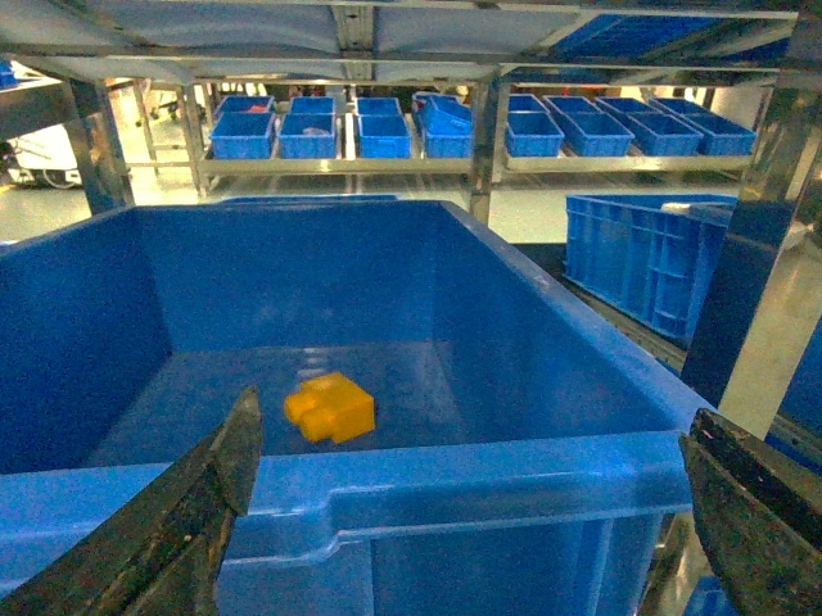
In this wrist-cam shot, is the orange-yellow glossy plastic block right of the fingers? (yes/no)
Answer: no
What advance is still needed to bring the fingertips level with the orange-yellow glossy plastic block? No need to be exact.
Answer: roughly 25 cm
